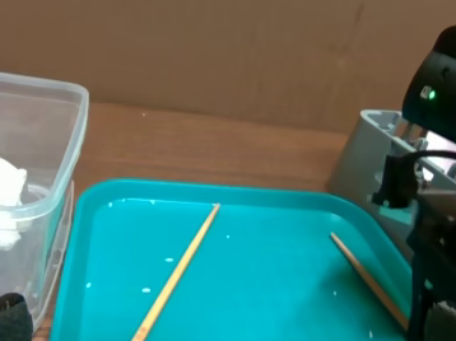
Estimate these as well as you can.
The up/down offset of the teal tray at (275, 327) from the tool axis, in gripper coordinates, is 16.7 cm down.
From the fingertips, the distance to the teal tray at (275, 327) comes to 22.9 cm.
